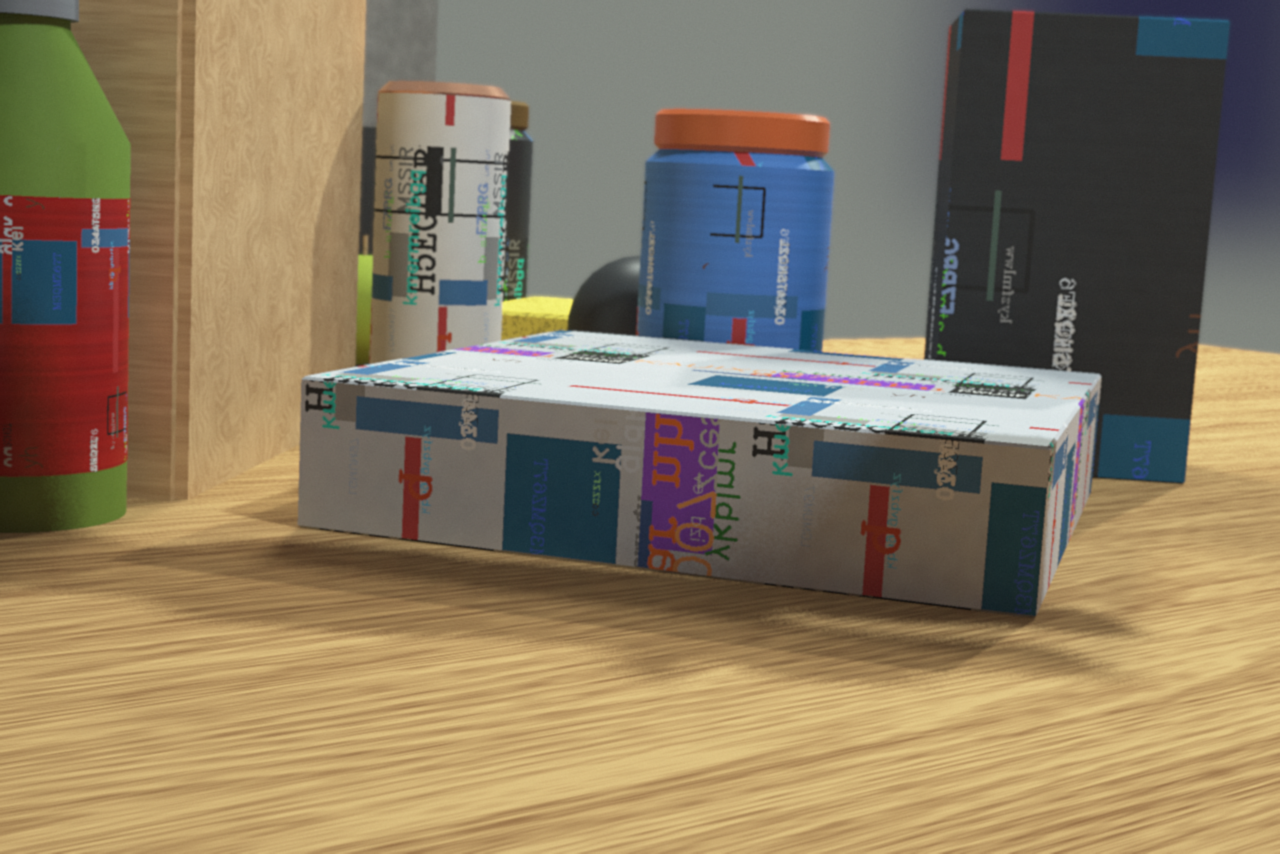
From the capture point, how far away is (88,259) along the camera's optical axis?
1.499 ft

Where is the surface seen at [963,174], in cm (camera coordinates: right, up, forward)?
(11.8, 9.2, 63.2)

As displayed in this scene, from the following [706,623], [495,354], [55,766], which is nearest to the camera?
[55,766]

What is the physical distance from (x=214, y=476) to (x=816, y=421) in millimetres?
201

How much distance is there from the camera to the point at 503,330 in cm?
83.9

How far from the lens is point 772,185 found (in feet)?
2.10

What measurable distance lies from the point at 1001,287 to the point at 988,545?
23.4 centimetres

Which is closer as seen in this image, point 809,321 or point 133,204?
point 133,204

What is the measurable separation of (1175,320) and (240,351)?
1.088 ft

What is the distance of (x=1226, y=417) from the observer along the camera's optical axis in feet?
2.81

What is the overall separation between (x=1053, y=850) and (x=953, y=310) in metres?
0.39

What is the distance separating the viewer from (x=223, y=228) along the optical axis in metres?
0.53

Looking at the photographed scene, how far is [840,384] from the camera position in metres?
0.53

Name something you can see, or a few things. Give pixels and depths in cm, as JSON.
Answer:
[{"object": "box", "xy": [1081, 213], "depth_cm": 63.0}]

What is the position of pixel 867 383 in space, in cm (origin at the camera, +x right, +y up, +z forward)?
(7.0, 1.3, 53.2)

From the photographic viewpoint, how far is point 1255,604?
17.68 inches

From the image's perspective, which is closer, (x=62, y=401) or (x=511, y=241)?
(x=62, y=401)

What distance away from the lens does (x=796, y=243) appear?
0.65 m
